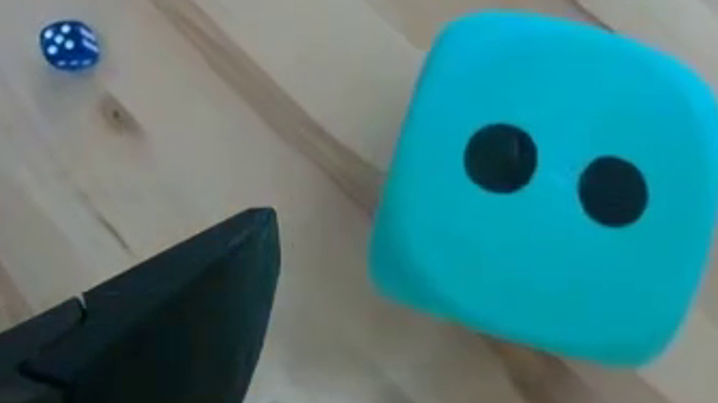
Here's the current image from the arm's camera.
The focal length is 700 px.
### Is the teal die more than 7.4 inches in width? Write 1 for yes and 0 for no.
0

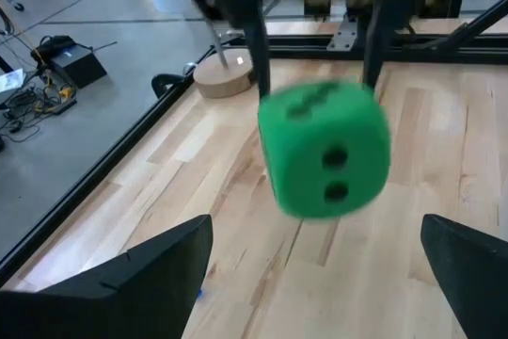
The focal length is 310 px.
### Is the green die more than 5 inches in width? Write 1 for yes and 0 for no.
0

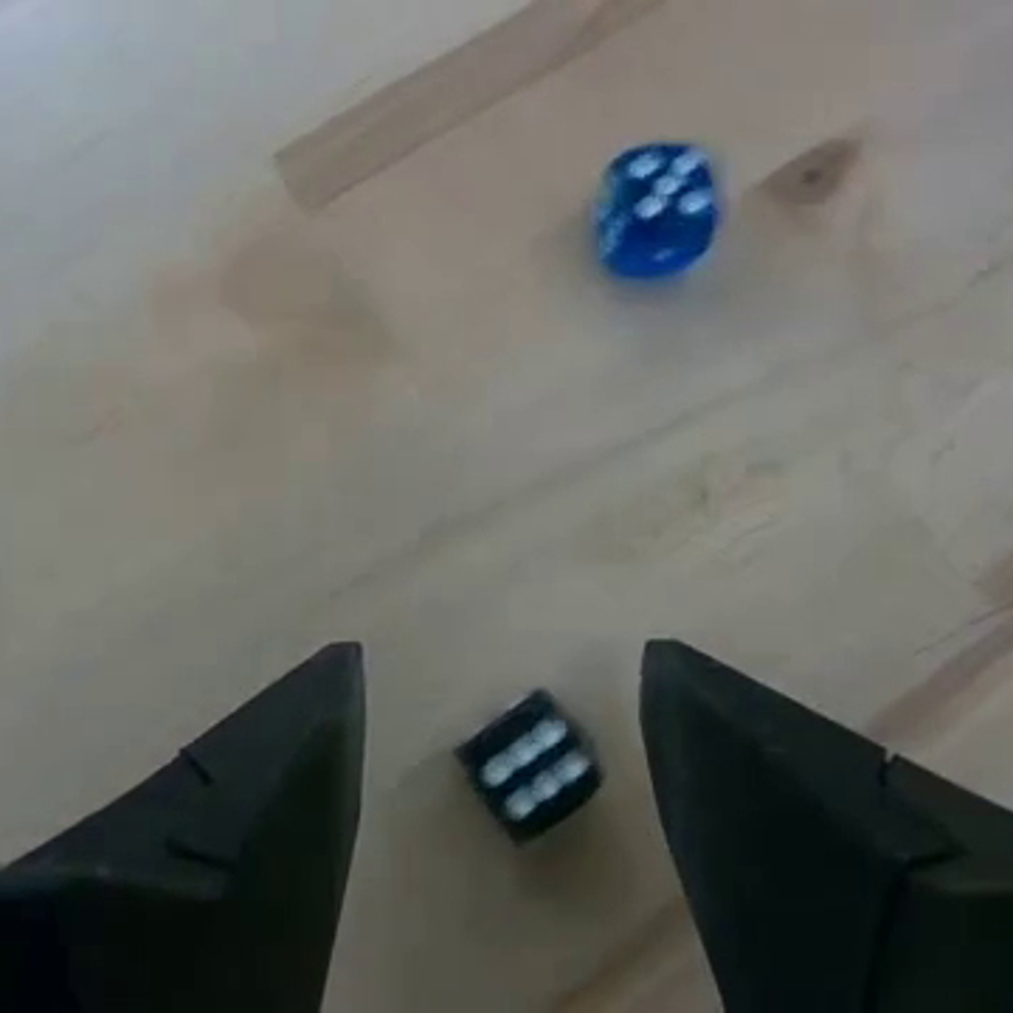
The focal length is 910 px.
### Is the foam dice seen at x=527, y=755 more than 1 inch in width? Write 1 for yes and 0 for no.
0

